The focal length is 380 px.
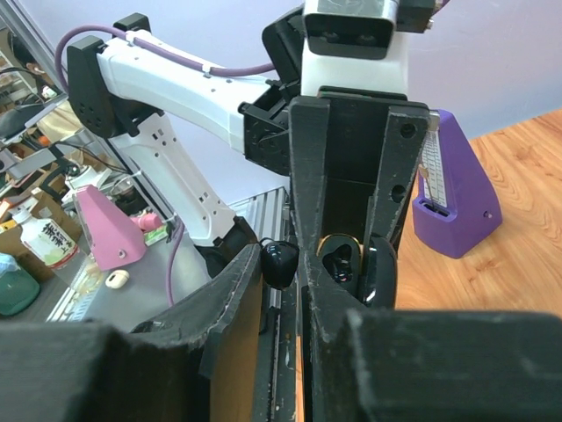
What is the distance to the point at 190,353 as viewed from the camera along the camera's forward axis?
0.164ft

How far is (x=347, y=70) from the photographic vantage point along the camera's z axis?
0.664 ft

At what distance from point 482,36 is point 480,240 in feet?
1.342

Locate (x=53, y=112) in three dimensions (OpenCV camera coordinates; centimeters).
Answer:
(-46.7, -20.1, 78.5)

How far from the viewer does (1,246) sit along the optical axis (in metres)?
2.905

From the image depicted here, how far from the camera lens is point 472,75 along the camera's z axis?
729mm

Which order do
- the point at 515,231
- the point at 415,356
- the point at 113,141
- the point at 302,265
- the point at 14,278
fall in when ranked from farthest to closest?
the point at 14,278 → the point at 515,231 → the point at 113,141 → the point at 302,265 → the point at 415,356

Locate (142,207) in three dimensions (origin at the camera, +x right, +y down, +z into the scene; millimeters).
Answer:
(-411, -12, 1138)

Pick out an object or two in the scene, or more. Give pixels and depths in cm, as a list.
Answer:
- black earbud [280,262]: 13.6 cm

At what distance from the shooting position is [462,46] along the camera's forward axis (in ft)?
2.298

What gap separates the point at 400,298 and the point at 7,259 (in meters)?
3.148

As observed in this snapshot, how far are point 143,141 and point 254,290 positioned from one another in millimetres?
404

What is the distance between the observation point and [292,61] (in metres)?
0.280

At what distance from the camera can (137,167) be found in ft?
2.904

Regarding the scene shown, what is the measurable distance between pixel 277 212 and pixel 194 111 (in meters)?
0.484

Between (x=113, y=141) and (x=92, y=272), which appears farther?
(x=92, y=272)

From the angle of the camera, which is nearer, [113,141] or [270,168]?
[270,168]

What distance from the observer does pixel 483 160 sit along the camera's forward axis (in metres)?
0.675
